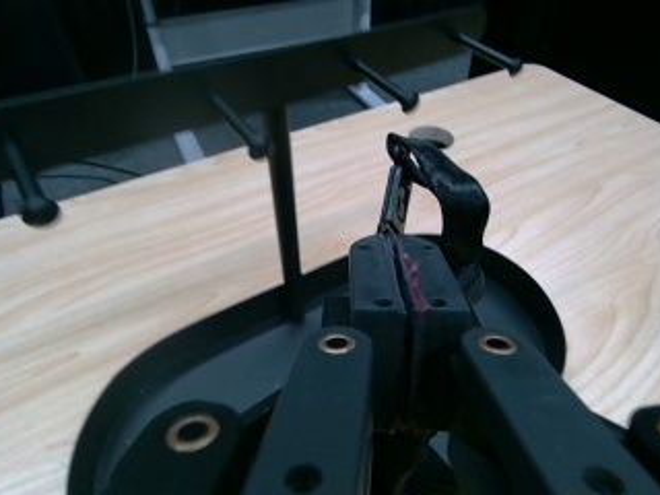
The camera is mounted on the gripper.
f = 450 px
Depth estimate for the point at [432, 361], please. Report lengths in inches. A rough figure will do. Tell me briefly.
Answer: Looks like 3 in.
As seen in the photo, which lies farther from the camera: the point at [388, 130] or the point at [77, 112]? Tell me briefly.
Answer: The point at [388, 130] is further away.
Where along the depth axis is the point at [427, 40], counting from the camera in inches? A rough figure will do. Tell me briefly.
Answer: 8 in or so.
